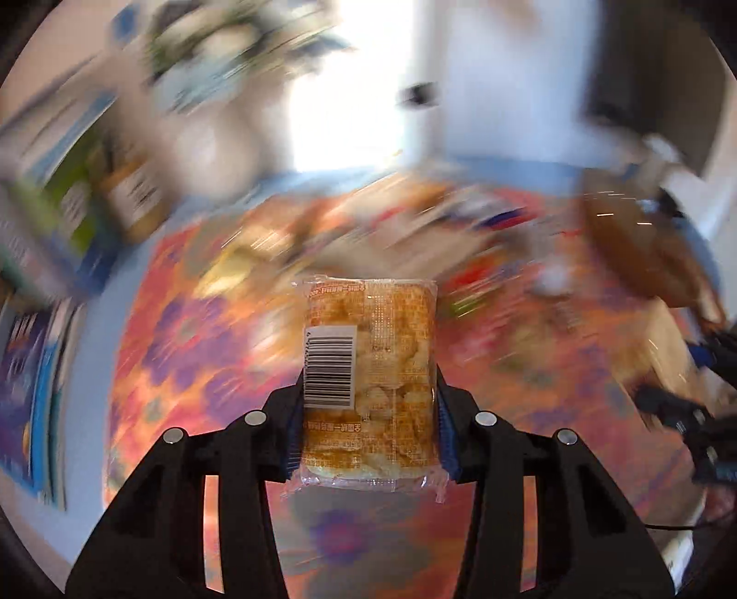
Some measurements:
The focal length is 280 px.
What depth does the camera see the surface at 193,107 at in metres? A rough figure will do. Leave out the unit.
0.22
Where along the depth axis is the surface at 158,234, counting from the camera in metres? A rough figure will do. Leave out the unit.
0.31
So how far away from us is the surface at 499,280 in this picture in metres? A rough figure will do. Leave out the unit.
0.21
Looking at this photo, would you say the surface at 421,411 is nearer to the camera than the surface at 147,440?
Yes
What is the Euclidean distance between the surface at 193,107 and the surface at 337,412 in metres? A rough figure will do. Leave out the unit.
0.34
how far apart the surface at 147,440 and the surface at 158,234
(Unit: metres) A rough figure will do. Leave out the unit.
0.27
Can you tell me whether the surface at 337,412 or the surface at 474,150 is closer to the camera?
surface at 337,412
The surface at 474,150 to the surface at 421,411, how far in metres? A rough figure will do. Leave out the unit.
0.50
